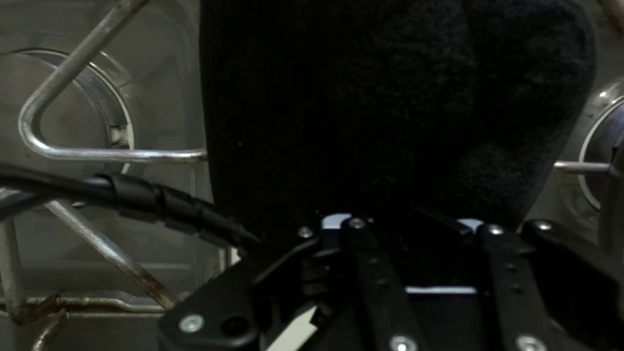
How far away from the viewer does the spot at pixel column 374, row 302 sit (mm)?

Its depth is about 82 millimeters.

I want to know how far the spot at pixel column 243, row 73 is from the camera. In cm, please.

Roughly 14.0 centimeters from the viewpoint.

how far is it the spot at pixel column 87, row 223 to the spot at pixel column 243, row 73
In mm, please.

I get 127 millimeters.

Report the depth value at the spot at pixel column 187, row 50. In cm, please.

About 21.7 centimeters.

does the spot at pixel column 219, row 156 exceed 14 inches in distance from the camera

no

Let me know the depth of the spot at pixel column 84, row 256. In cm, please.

Depth: 25.2 centimeters.

